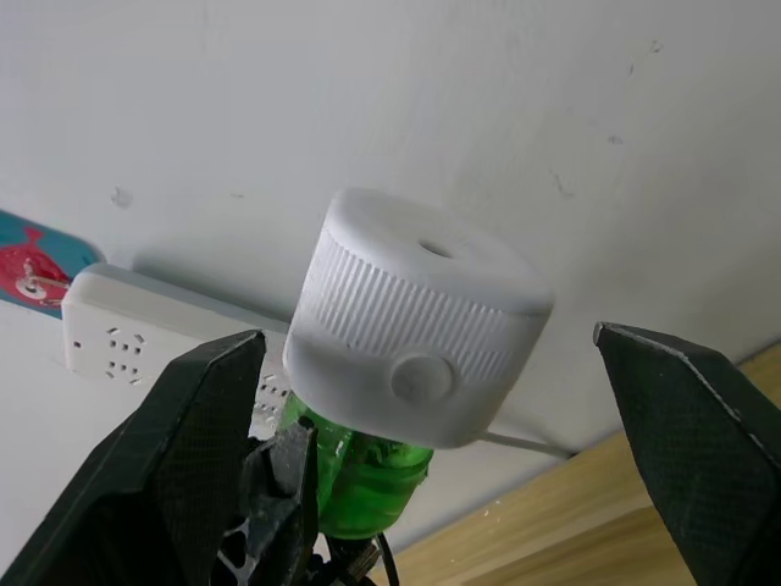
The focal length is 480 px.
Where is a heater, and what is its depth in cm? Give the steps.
Position in the image: (420, 322)
Edge pixels: (301, 288), (525, 362)
Size in pixels = √((525 - 301)² + (362 - 288)²) = 236 px
Actual size ≈ 4.7 cm
Depth = focal length × actual size / size in pixels = 480 × 4.7 / 236 = 9.6 cm
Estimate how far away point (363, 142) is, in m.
0.21
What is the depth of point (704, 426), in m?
0.07
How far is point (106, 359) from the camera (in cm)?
27.0
